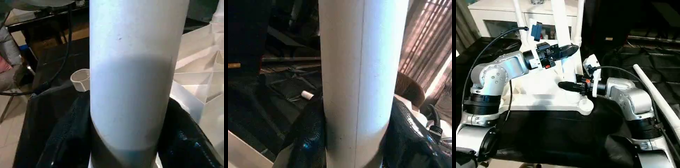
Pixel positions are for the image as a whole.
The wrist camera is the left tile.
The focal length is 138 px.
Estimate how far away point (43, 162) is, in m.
0.053
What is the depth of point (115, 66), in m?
0.058
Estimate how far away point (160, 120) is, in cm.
7.1
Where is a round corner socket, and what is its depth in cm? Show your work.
Pixel: (80, 78)
Edges: (79, 69), (80, 91)
Size in pixels = √((80 − 79)² + (91 − 69)²) = 22 px
Real size ≈ 5.9 cm
Distance = focal length × real size / size in pixels = 138 × 5.9 / 22 = 37.0 cm
